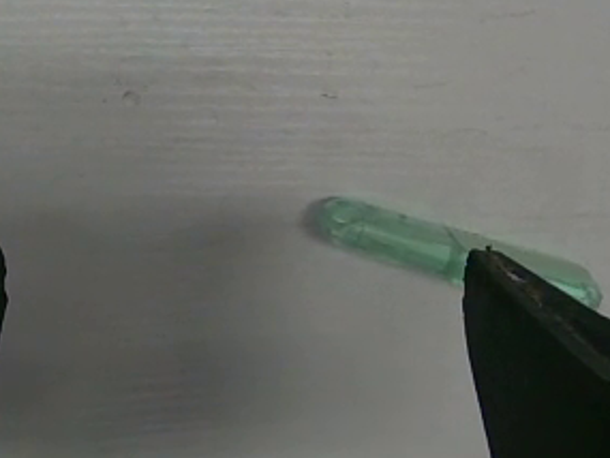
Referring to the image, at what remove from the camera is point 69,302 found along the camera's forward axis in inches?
9.28

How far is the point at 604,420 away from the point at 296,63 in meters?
0.152

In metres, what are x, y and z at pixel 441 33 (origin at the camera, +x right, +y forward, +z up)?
(0.038, 0.230, 0.054)

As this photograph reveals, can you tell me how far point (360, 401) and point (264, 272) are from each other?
0.057 m

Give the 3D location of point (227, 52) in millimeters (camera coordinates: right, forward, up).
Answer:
(-20, 219, 47)

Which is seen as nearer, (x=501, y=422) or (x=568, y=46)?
(x=501, y=422)

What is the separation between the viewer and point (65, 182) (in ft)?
0.729

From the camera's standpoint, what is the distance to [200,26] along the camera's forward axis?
21.5cm

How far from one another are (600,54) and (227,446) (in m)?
0.162

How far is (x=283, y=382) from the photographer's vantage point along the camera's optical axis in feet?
0.858

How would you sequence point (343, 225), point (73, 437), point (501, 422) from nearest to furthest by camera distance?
point (501, 422) < point (343, 225) < point (73, 437)

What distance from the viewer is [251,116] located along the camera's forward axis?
8.94 inches

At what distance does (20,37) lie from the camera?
20.6 centimetres

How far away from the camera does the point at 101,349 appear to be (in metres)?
0.244

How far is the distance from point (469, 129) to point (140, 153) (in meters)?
0.094

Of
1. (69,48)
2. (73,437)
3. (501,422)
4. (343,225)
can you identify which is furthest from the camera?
(73,437)

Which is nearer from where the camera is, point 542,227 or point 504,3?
point 504,3

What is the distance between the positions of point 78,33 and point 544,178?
0.142m

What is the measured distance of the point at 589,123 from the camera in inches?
9.89

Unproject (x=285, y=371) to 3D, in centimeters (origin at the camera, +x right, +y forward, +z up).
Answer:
(-0.6, 26.0, -4.3)

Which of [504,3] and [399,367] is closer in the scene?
[504,3]

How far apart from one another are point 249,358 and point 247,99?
0.262 ft

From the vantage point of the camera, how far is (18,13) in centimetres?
20.3
